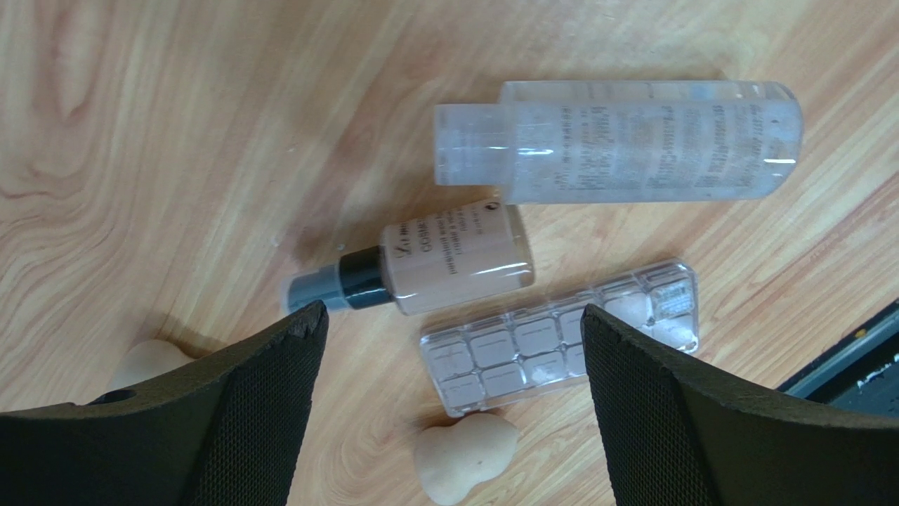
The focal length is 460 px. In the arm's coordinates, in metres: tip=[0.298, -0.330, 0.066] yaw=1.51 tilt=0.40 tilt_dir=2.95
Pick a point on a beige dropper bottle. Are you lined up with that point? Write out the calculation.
Beige dropper bottle: at (454, 263)
Where the gripper would land: (451, 286)
Gap right in the picture ≈ 0.002 m
Gap up in the picture ≈ 0.008 m
Picture right, in the arm's axes = (cos(yaw), sin(yaw)) = (cos(1.51), sin(1.51)) = (0.061, 0.998)
Picture up, in the arm's axes = (-sin(yaw), cos(yaw)) = (-0.998, 0.061)
Move = gap right × picture right + gap up × picture up = 0.002 × (0.061, 0.998) + 0.008 × (-0.998, 0.061) = (-0.008, 0.002) m
Target = tip + move = (0.298, -0.330) + (-0.008, 0.002) = (0.290, -0.328) m
Length of the move = √((-0.008)² + 0.002²) = 0.008 m
Lined up (within 0.02 m)? 0.008 < 0.02, so yes
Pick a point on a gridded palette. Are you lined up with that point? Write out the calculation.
Gridded palette: at (559, 338)
Where the gripper would land: (451, 286)
Gap right in the picture ≈ 0.052 m
Gap up in the picture ≈ -0.046 m
Picture right, in the arm's axes = (cos(yaw), sin(yaw)) = (cos(1.51), sin(1.51)) = (0.061, 0.998)
Picture up, in the arm's axes = (-sin(yaw), cos(yaw)) = (-0.998, 0.061)
Move = gap right × picture right + gap up × picture up = 0.052 × (0.061, 0.998) + (-0.046) × (-0.998, 0.061) = (0.049, 0.049) m
Target = tip + move = (0.298, -0.330) + (0.049, 0.049) = (0.347, -0.281) m
Length of the move = √(0.049² + 0.049²) = 0.069 m
Lined up (within 0.02 m)? 0.069 ≥ 0.02, so no
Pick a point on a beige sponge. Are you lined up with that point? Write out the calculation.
Beige sponge: at (465, 457)
Where the gripper would land: (451, 286)
Gap right in the picture ≈ 0.008 m
Gap up in the picture ≈ -0.107 m
Picture right, in the arm's axes = (cos(yaw), sin(yaw)) = (cos(1.51), sin(1.51)) = (0.061, 0.998)
Picture up, in the arm's axes = (-sin(yaw), cos(yaw)) = (-0.998, 0.061)
Move = gap right × picture right + gap up × picture up = 0.008 × (0.061, 0.998) + (-0.107) × (-0.998, 0.061) = (0.107, 0.001) m
Target = tip + move = (0.298, -0.330) + (0.107, 0.001) = (0.405, -0.329) m
Length of the move = √(0.107² + 0.001²) = 0.107 m
Lined up (within 0.02 m)? 0.107 ≥ 0.02, so no
